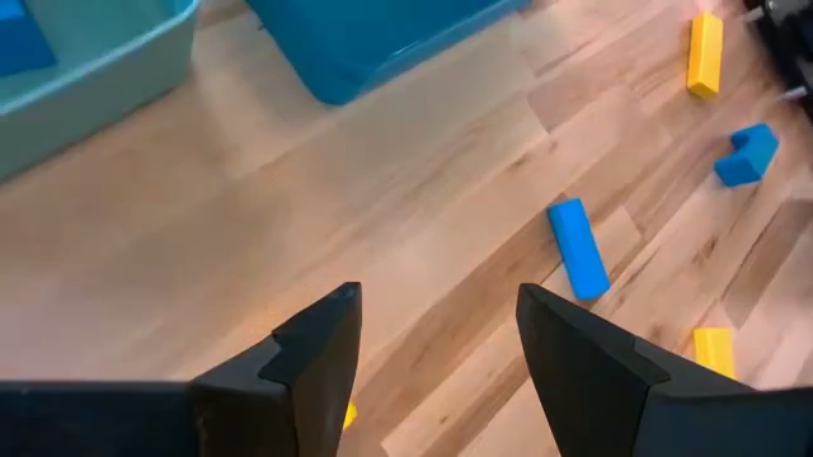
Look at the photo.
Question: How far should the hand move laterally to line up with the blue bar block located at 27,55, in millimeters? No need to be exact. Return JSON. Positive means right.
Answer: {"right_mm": -198}

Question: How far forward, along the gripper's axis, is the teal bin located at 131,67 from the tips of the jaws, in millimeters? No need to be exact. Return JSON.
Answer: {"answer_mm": 88}

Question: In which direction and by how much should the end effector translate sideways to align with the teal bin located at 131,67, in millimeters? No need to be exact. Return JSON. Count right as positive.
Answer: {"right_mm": -127}

